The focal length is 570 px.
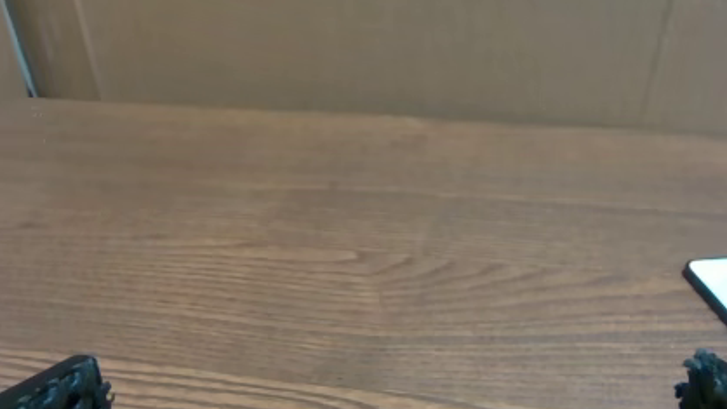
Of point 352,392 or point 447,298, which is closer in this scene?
point 352,392

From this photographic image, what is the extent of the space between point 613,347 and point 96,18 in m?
0.660

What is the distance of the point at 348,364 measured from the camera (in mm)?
322

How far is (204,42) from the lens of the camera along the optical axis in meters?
0.656

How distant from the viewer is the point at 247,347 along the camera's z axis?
33.5cm

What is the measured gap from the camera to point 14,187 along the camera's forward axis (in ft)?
1.685

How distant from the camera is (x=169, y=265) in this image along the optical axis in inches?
15.99

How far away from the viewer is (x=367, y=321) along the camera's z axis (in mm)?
351

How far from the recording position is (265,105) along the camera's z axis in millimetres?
678

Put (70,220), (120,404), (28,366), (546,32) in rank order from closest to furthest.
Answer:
(120,404), (28,366), (70,220), (546,32)

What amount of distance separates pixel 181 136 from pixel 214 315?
11.53 inches

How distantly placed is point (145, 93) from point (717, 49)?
64.5 centimetres

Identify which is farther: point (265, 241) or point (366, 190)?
point (366, 190)

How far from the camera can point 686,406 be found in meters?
0.094

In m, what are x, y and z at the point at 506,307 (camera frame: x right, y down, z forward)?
(0.091, 0.065, 0.358)

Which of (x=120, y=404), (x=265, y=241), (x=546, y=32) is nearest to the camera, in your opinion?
(x=120, y=404)

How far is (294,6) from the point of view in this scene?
0.607 meters

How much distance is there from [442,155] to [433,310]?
0.219 m

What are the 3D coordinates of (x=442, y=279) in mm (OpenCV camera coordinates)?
(54, 50, 383)

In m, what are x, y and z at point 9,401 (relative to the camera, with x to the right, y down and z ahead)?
(-0.046, 0.026, 0.076)

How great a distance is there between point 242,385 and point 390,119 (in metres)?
0.375

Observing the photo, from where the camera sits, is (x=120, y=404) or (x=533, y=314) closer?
(x=120, y=404)

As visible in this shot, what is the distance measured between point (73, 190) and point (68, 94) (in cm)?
31.0
